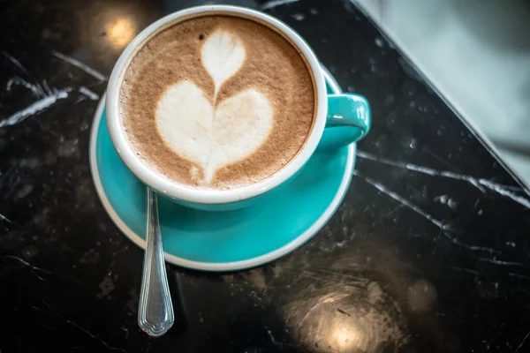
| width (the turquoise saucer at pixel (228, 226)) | 5.0 inches |
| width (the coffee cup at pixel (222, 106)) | 4.2 inches |
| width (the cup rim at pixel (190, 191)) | 4.4 inches |
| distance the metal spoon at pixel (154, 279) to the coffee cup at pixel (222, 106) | 3.8 inches |
